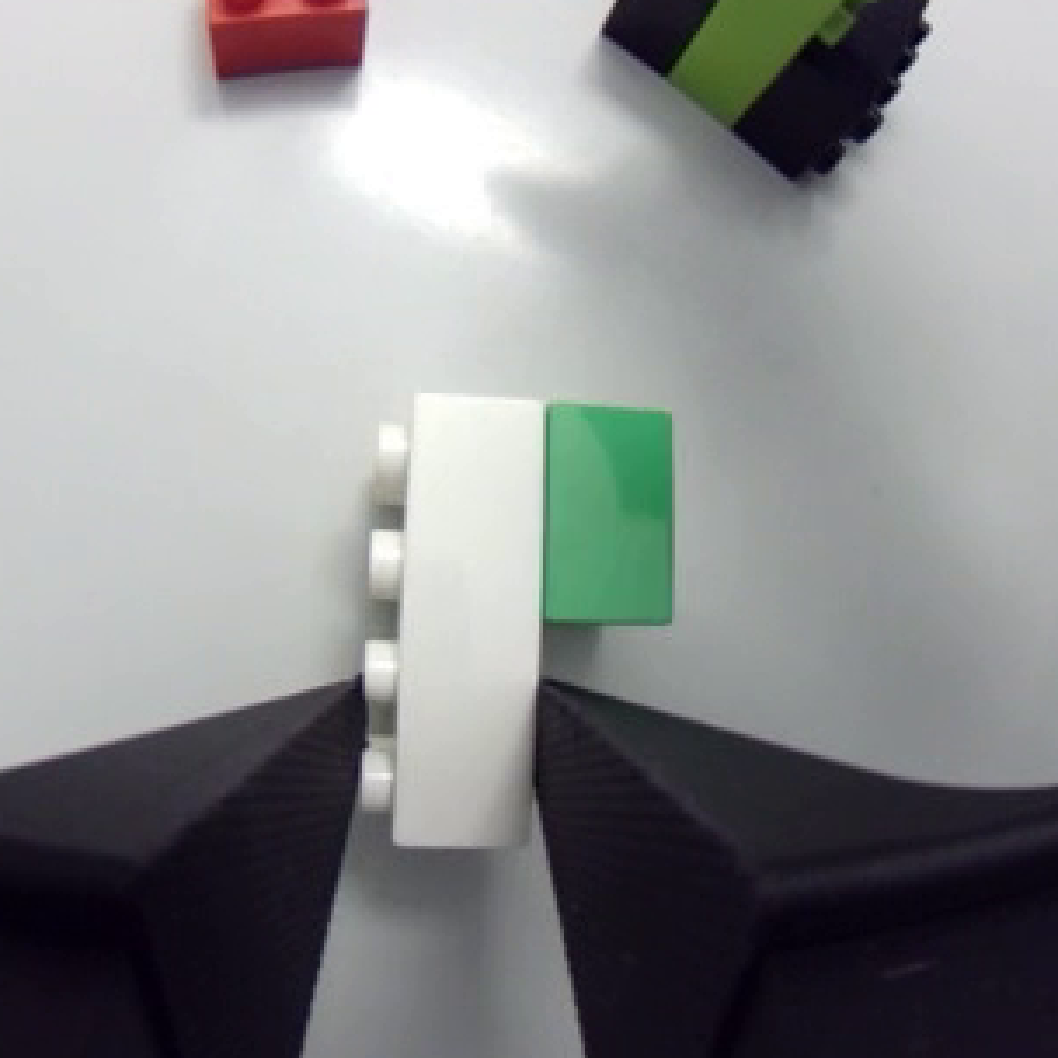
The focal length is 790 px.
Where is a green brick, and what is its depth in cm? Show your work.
Location: (603, 440)
Opposite edges: (607, 620), (612, 408)
Span in pixels = sqrt((612 - 607)^2 + (620 - 408)^2) = 212 px
Physical span ≈ 3.3 cm
Depth = focal length * physical span / span in pixels = 790 * 3.3 / 212 = 12.3 cm
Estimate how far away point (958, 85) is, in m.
0.18
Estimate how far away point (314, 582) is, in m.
0.14
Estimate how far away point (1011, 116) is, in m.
0.18
